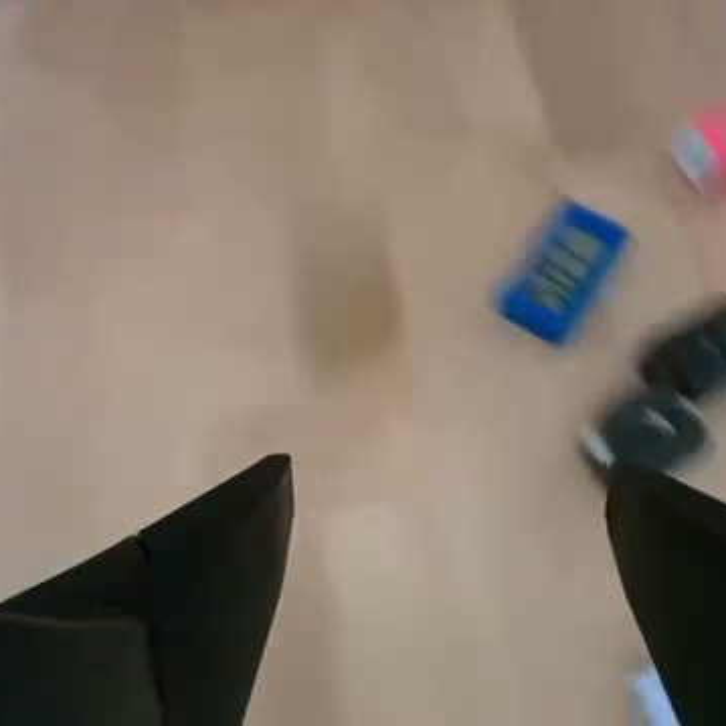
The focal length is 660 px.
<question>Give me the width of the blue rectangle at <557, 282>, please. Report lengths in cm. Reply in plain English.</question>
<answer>Looks like 3.5 cm.</answer>
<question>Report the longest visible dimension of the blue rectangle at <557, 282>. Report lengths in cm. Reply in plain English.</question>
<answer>Approximately 6.3 cm.</answer>
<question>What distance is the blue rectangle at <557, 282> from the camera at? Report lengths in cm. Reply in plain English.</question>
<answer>Its depth is about 28.6 cm.</answer>
